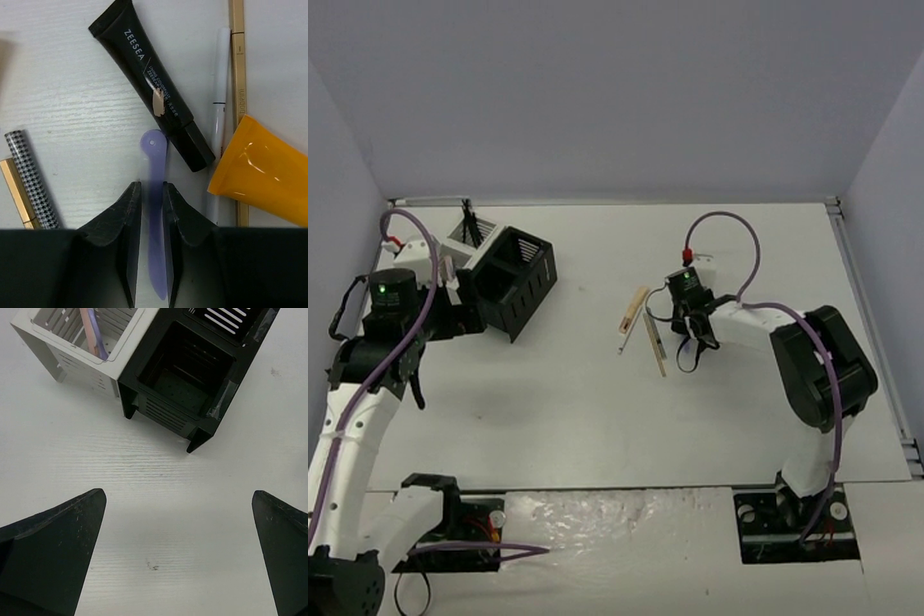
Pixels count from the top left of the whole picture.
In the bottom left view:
Q: The pink pencil at (x=91, y=330) on the left side of the tool? (yes/no)
A: yes
Q: How far from the camera would you say the pink pencil at (x=91, y=330) is? [millimeters]
A: 273
